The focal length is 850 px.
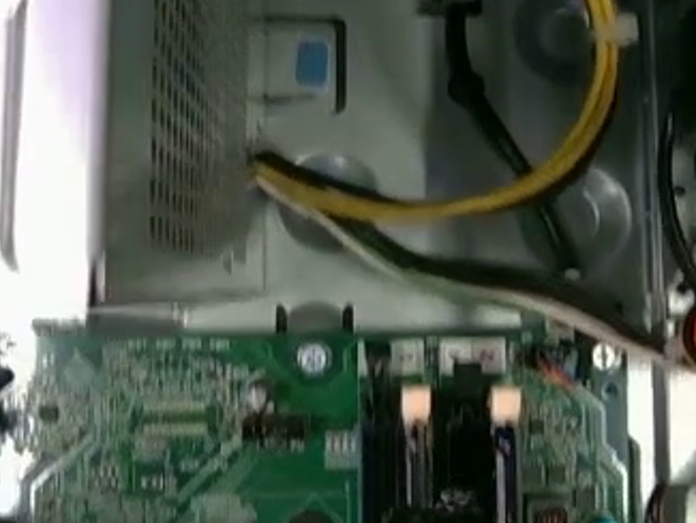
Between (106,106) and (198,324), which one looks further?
(198,324)

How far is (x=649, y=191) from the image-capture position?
0.224m

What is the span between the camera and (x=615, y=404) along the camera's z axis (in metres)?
0.215

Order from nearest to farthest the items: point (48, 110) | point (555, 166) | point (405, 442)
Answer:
point (48, 110) → point (555, 166) → point (405, 442)

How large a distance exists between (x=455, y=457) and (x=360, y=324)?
42mm

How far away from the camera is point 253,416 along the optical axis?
0.697ft

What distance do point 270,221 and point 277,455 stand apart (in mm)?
59

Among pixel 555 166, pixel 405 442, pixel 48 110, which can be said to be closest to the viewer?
pixel 48 110

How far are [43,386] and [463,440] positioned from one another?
103 millimetres

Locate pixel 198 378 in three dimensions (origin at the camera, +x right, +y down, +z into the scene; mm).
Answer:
(-37, 29, 213)

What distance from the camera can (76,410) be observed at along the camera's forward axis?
21.3 centimetres

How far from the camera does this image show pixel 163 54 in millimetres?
98

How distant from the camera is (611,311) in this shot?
0.206 meters

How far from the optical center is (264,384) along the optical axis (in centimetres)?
21.3

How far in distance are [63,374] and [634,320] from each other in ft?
0.481

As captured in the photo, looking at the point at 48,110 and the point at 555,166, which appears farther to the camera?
the point at 555,166

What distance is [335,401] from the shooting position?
21.3 centimetres

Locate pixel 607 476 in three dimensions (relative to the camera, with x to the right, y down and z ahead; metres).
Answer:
(0.065, 0.054, 0.213)

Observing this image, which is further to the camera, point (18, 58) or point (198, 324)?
point (198, 324)

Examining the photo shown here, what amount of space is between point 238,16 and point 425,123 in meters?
0.071

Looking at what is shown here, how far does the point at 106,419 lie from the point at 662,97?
166mm

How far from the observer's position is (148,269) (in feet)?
0.297

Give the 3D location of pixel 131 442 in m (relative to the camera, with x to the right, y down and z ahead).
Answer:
(-0.053, 0.044, 0.213)
